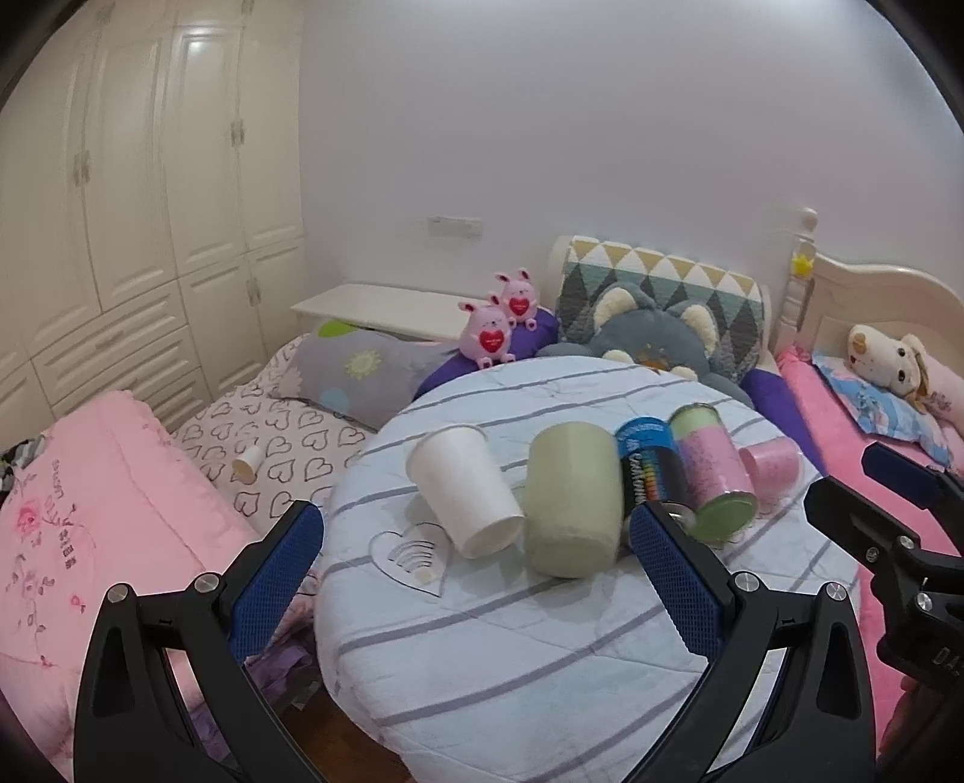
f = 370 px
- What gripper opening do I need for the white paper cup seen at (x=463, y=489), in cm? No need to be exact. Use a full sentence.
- The white paper cup seen at (x=463, y=489) is approximately 6 centimeters in width.
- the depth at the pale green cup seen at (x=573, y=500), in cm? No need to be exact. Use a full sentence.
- The depth of the pale green cup seen at (x=573, y=500) is 24 centimeters.
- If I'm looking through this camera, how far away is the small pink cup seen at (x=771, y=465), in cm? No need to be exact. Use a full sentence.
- The small pink cup seen at (x=771, y=465) appears at a camera distance of 27 centimeters.
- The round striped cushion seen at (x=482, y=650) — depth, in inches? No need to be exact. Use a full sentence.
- The round striped cushion seen at (x=482, y=650) lies at roughly 8 inches from the camera.
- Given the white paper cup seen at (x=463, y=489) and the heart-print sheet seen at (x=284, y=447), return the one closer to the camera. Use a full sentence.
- Of the two, the white paper cup seen at (x=463, y=489) and the heart-print sheet seen at (x=284, y=447), the one nearest the camera is the white paper cup.
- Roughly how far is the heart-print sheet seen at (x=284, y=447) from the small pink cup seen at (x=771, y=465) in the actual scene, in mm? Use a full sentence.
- The actual distance between the heart-print sheet seen at (x=284, y=447) and the small pink cup seen at (x=771, y=465) is close to 1113 millimeters.
